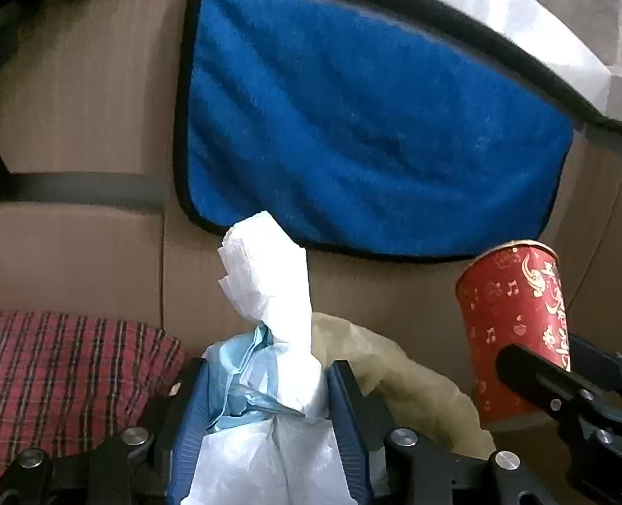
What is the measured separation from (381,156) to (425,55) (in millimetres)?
82

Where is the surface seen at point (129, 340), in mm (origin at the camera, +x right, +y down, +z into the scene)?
(-137, 66, 239)

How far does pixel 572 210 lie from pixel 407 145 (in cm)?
25.4

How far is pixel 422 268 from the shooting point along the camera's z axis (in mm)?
312

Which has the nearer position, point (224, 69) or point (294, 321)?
point (294, 321)

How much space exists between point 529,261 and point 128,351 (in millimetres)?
263

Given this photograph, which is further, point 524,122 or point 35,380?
point 524,122

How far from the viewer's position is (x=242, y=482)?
9.1 centimetres

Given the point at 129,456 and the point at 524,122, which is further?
the point at 524,122

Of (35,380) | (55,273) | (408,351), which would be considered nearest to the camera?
(35,380)

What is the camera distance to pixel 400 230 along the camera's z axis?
267mm

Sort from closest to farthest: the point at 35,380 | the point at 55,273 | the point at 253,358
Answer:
the point at 253,358 → the point at 35,380 → the point at 55,273

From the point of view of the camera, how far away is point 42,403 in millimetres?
165

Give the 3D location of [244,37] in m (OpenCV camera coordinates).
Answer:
(-0.035, -0.127, 0.181)

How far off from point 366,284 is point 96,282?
0.726 ft

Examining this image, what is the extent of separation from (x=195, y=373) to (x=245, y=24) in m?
0.188

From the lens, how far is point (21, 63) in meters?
0.149

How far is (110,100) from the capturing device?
184mm

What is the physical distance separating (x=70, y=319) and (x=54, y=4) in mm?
237

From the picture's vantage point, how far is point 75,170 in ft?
0.646

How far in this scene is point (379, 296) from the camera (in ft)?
1.029

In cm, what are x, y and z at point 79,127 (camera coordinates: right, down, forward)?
(-14.5, -8.4, 18.5)

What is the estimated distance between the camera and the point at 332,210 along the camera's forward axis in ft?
0.793
